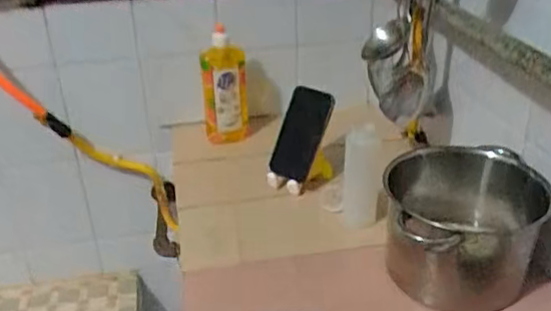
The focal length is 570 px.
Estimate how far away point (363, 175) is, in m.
0.818
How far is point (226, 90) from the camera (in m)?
0.979
